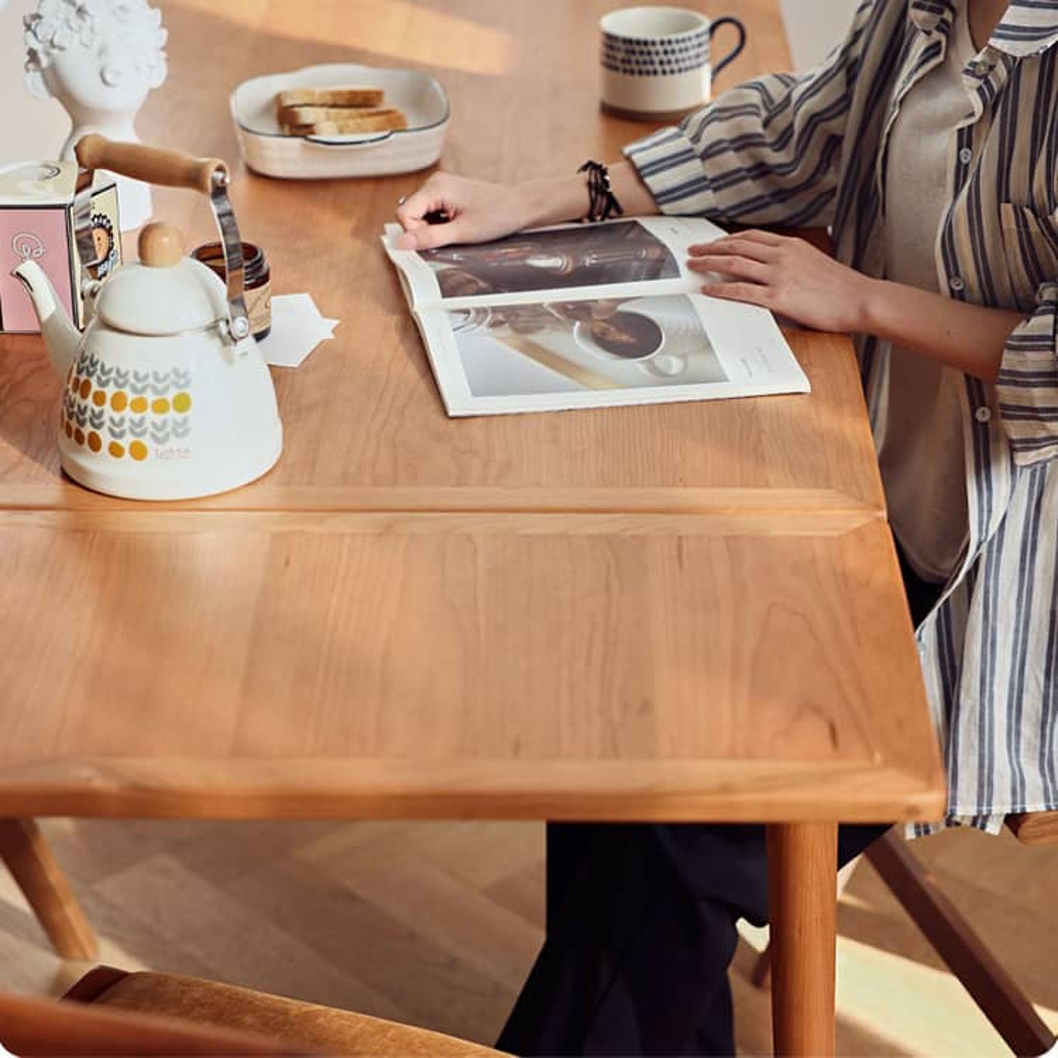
[request] Tell me the distance between the toast slice at 351,124 and the white kettle at 161,356.
A) 61 cm
B) 106 cm
C) 20 cm
D) 35 cm
[reply] A
[request] Does a 5 cm opening suffice to grasp the kettle lid across its width?
A) Yes
B) No
[reply] B
[request] How long is the toast slice at 351,124 at its longest point?
A) 4 cm
B) 3 cm
C) 7 cm
D) 11 cm
[reply] D
[request] In this picture, how far from the camera is the kettle lid?
A) 88 cm
B) 296 cm
C) 162 cm
[reply] C
[request] Okay, and how long is the ceramic baking dish?
A) 29 cm
B) 45 cm
C) 70 cm
D) 19 cm
[reply] D
